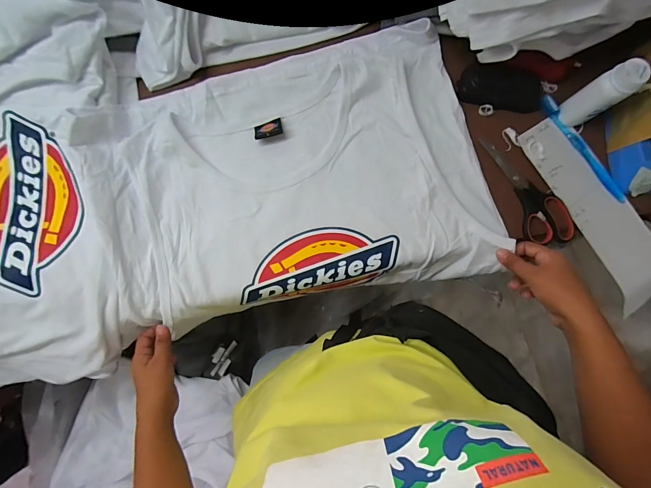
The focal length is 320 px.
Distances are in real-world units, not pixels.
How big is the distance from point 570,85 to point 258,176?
47.8 cm

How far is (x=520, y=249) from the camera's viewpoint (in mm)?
430

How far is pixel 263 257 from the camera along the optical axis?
0.45 m

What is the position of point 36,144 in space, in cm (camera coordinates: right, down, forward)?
(-40.6, -14.0, 45.3)

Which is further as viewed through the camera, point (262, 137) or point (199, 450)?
point (199, 450)

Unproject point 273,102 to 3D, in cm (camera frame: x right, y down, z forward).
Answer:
(-7.6, -20.7, 47.0)

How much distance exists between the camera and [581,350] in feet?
1.13

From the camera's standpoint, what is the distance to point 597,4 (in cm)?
34.2

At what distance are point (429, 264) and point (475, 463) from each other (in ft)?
1.01

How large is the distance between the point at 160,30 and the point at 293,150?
22.8cm

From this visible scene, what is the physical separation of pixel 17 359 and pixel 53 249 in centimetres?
15.1

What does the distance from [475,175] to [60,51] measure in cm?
56.4

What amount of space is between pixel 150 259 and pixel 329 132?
30.8 centimetres

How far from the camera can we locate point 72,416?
66.6 centimetres

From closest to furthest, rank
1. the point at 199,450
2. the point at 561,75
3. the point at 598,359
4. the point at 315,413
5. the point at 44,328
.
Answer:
the point at 315,413, the point at 598,359, the point at 44,328, the point at 561,75, the point at 199,450

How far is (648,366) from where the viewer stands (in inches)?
49.97

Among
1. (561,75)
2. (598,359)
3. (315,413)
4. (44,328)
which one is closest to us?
(315,413)

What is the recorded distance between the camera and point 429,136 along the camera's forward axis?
1.524 ft

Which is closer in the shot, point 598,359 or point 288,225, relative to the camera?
point 598,359

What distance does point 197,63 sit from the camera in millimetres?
464

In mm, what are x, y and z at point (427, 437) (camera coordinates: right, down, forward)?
(61, 116, 193)

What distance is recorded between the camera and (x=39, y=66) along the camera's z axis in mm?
422

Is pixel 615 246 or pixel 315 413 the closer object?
pixel 315 413
